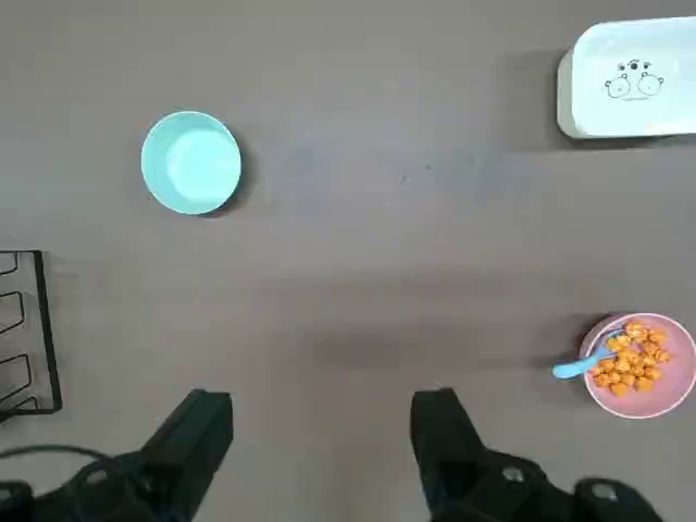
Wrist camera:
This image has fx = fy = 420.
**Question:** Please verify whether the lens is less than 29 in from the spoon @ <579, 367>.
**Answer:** yes

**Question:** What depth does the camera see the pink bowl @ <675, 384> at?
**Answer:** ~20.4 in

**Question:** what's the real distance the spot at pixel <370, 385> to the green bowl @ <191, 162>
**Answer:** ~14.8 in

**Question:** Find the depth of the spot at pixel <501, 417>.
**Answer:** ~22.7 in

